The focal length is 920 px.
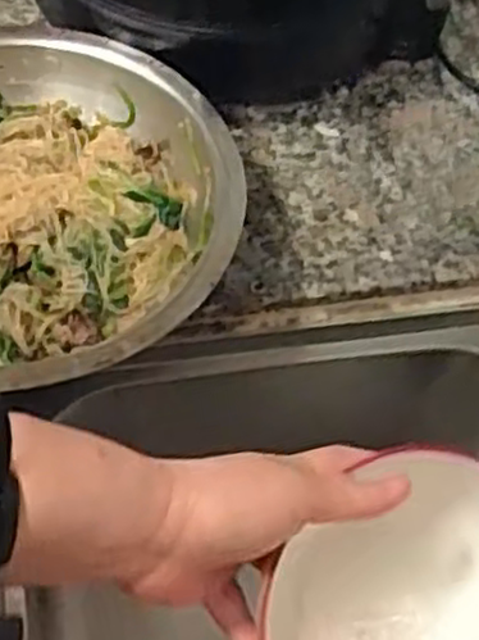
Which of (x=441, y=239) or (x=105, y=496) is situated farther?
(x=441, y=239)

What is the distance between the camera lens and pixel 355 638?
486 millimetres

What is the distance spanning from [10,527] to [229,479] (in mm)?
98

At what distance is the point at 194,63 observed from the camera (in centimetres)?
63.7

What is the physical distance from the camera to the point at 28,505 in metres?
0.348

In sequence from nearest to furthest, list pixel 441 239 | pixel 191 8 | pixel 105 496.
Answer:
pixel 105 496
pixel 191 8
pixel 441 239

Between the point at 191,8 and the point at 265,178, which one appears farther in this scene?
the point at 265,178

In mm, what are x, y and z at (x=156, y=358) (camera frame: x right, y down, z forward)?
(-53, 24, 592)

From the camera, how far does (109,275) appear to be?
552 mm

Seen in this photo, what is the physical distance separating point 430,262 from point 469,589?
22.5 cm

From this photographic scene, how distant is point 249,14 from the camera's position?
1.954 ft

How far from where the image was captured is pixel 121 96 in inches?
24.33

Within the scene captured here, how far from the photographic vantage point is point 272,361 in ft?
2.020

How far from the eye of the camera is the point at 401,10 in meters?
0.686

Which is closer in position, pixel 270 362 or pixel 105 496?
pixel 105 496

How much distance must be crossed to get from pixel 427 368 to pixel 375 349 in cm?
3.7

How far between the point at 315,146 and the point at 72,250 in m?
0.221

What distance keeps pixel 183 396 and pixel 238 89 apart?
0.237 m

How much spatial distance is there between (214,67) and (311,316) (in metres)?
0.191

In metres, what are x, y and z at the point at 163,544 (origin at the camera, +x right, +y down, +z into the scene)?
(-0.032, 0.090, 0.390)

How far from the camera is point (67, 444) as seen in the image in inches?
14.48

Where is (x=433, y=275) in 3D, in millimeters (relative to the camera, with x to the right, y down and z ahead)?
(129, -32, 631)

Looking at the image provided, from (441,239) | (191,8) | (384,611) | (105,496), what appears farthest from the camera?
(441,239)
